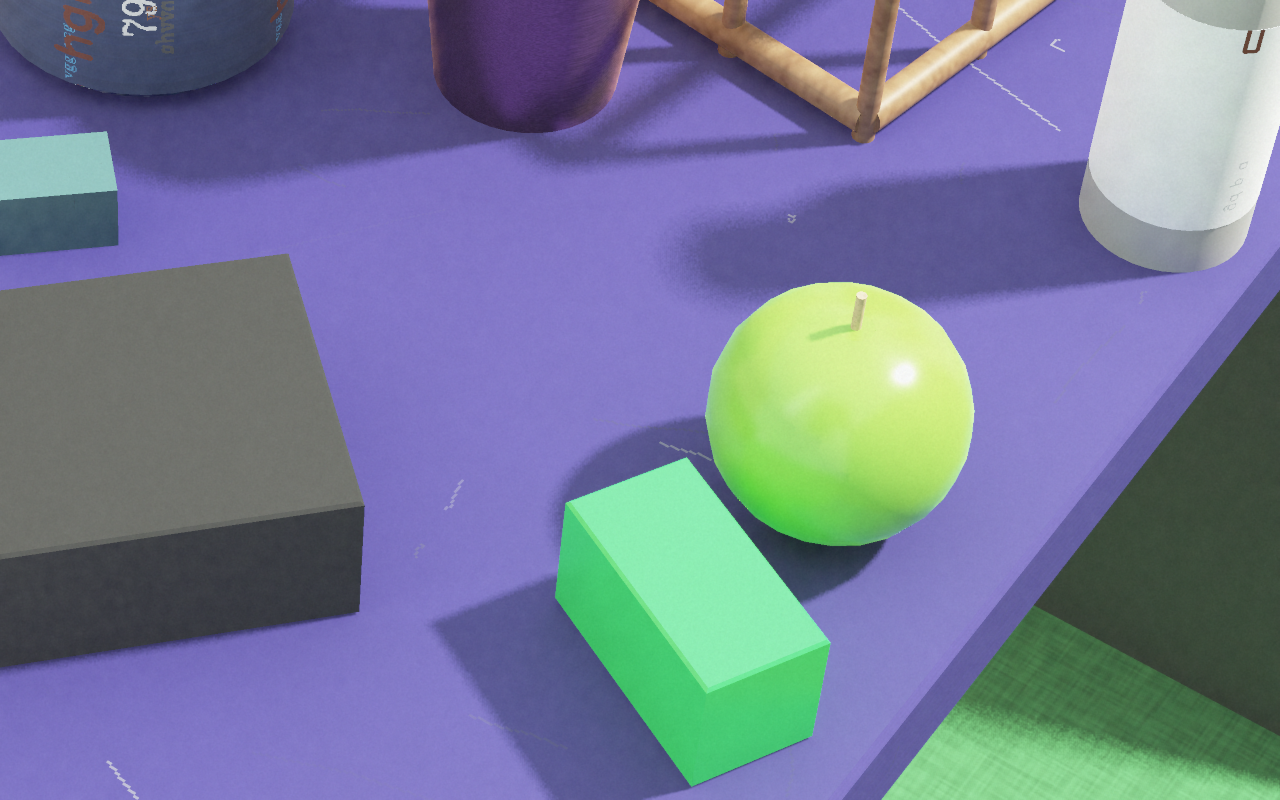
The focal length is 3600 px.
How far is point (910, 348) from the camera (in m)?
0.82
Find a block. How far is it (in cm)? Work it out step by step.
Location: (690, 620)
Endpoints: (599, 490), (784, 747)
Span in pixels = √((784 - 599)² + (747 - 490)²) = 317 px
Actual span ≈ 7.1 cm
Depth = focal length · actual span / span in pixels = 3600 · 7.1 / 317 = 80.6 cm
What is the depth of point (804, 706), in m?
0.80
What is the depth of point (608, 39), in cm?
92.6
